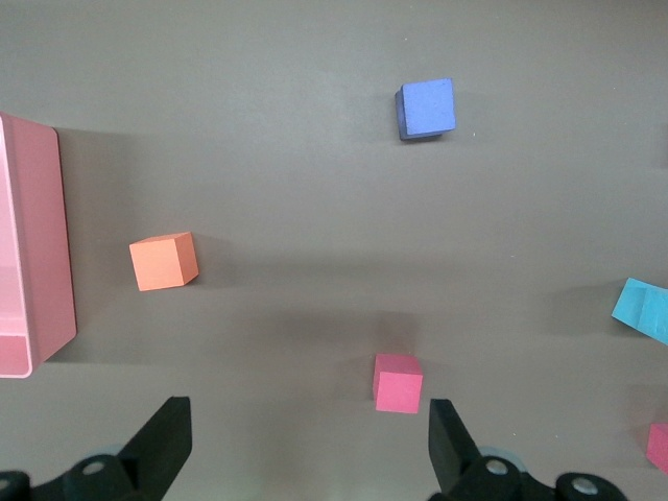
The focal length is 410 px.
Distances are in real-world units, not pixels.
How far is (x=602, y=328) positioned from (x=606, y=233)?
14.3cm

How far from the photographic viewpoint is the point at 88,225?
0.57m

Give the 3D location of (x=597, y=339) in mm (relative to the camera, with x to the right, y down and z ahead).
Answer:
(389, 127, 600)

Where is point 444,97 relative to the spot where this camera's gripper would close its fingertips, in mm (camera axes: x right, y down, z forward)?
(137, -248, 312)

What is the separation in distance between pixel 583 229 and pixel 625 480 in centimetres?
42.6

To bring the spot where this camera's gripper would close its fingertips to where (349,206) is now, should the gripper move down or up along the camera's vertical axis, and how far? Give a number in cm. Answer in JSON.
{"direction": "up", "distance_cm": 13.0}

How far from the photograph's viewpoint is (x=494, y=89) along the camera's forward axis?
0.53m

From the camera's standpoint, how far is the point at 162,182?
554 mm

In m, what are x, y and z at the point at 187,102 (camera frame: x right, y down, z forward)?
(-0.198, -0.201, 0.532)

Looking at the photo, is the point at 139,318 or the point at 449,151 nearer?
the point at 449,151

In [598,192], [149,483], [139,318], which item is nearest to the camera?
[149,483]

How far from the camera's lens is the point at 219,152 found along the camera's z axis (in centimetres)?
54.6

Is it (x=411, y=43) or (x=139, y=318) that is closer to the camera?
(x=411, y=43)

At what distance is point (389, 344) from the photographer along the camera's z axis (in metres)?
0.60

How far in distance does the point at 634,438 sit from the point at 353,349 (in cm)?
47.0

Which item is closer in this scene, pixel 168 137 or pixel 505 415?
pixel 168 137

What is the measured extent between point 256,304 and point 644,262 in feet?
1.84

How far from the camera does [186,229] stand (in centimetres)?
56.7

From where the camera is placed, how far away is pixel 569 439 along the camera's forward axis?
0.63m

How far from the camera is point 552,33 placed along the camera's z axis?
1.687ft

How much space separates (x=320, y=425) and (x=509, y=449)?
0.30 m

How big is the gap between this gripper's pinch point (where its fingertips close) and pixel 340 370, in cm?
46.0

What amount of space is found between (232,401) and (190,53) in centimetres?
49.7

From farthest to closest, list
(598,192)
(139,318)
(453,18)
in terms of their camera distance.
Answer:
(139,318) → (598,192) → (453,18)

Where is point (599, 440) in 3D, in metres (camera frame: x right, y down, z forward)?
(0.415, 0.294, 0.634)

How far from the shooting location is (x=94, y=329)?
1.962 feet

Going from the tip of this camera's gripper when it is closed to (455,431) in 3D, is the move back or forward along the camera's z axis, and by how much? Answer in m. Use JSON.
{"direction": "back", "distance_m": 0.041}
